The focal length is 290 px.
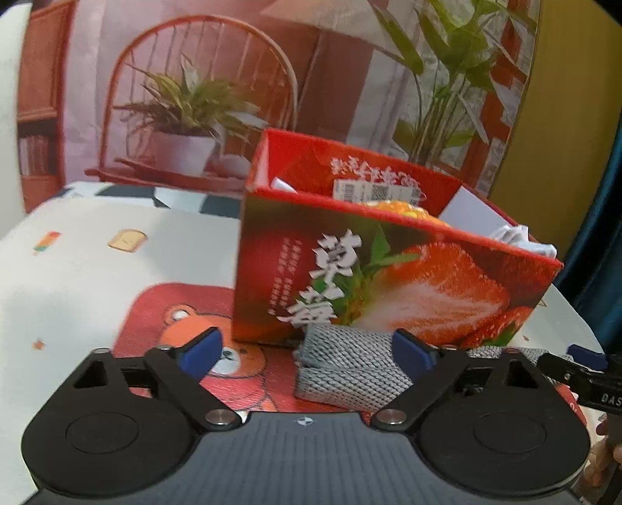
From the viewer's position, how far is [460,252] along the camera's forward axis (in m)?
0.184

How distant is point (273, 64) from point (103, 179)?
449 mm

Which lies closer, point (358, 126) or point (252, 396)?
point (252, 396)

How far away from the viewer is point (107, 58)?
373 mm

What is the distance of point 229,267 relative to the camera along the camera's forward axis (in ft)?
0.982

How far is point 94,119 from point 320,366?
658 millimetres

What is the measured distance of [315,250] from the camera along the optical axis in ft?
0.578

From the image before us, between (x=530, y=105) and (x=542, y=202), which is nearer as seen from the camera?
(x=530, y=105)

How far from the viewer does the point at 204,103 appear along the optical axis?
47.2 cm

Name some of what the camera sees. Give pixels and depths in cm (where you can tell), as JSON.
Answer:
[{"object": "red strawberry box", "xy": [389, 284], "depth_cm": 19.5}, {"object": "red bear mat", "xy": [187, 319], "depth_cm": 22.7}, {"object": "grey knitted cloth", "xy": [346, 365], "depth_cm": 17.4}, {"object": "orange flowered cloth", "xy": [404, 210]}]

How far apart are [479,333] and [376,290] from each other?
0.140 meters

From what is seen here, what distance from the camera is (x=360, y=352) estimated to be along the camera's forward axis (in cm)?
18.4

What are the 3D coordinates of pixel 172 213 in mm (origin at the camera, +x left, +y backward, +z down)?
(182, -365, -65)

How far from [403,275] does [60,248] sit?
0.357 m

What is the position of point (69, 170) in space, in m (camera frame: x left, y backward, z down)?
(0.566, -0.493, -0.217)

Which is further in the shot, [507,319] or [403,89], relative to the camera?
[403,89]

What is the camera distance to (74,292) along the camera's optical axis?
20.6 cm

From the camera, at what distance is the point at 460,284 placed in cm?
20.2
